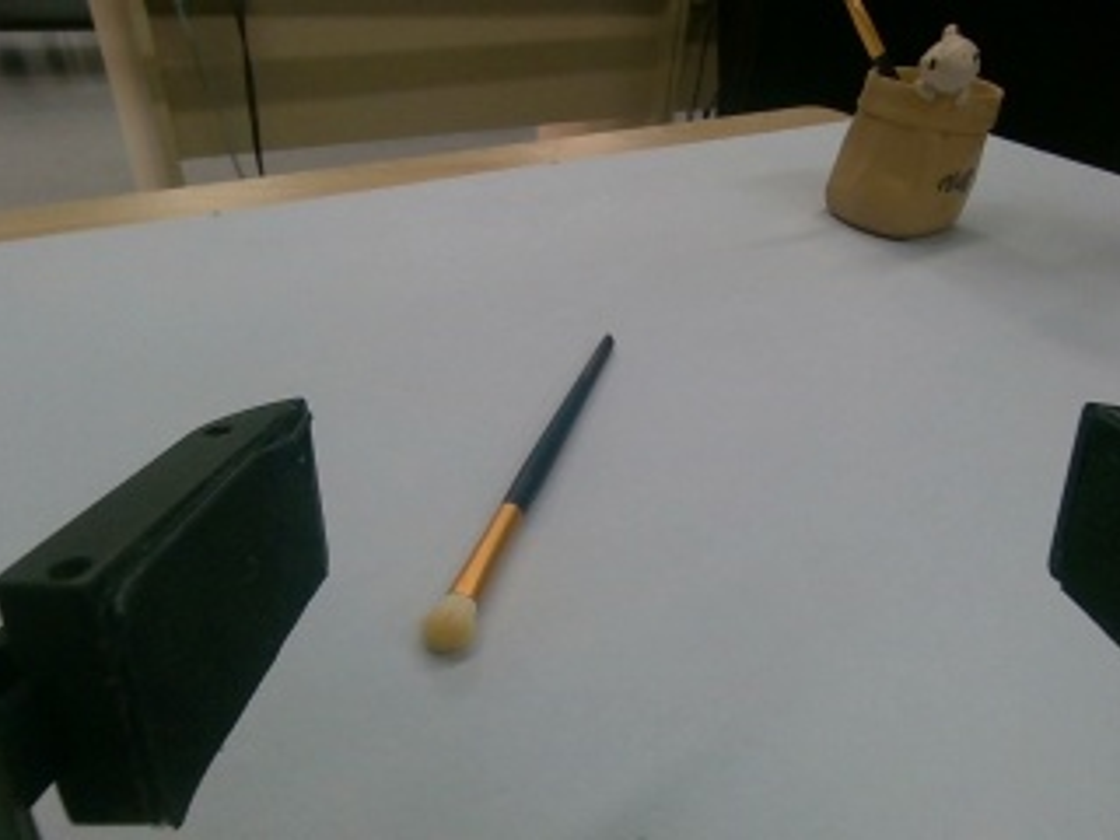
Operator: Figure out whether the tan sack-shaped pot or the brush near x=453, y=617 is nearer the camera. Format: JSON
Robot: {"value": "brush"}
Operator: Q: distance between the tan sack-shaped pot near x=901, y=183 and the brush near x=453, y=617, in m? Format: JSON
Robot: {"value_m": 0.346}
Operator: Does the tan sack-shaped pot fit in 0.03 m of space side to side? Format: JSON
Robot: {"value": false}
